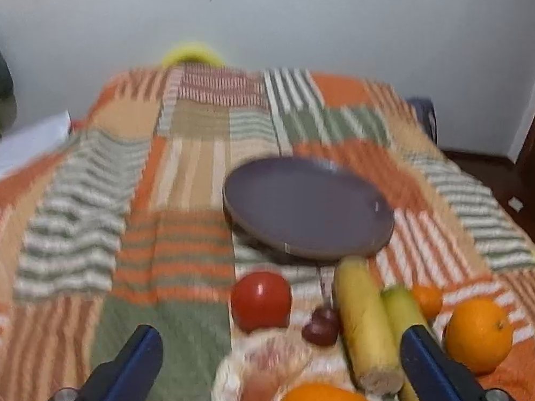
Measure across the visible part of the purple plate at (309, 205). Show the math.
Actual size ≈ 19.3 cm
Edge pixels: (222, 194), (394, 224)
Size in the image = √((394 − 222)² + (224 − 194)²) = 175 px
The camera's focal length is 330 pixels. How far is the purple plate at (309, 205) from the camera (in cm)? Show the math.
Distance from the camera = focal length × actual size / size in the image = 330 × 19.3 / 175 = 36.4 cm
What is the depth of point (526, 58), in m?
1.387
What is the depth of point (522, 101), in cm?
161.2
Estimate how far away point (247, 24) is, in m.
1.156
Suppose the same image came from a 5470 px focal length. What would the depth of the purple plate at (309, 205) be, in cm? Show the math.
Distance from the camera = focal length × actual size / size in the image = 5470 × 19.3 / 175 = 603.3 cm
